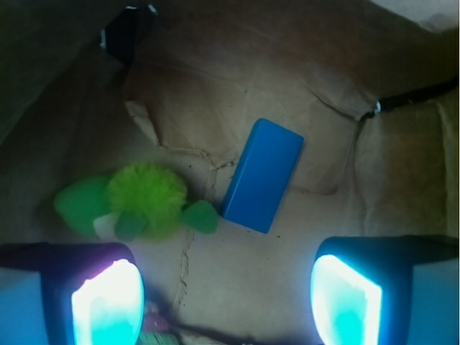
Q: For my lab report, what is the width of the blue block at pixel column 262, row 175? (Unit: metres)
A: Approx. 0.031 m.
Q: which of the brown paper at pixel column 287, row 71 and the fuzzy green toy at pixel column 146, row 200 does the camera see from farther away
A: The brown paper.
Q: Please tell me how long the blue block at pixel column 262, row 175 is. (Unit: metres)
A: Approx. 0.061 m.
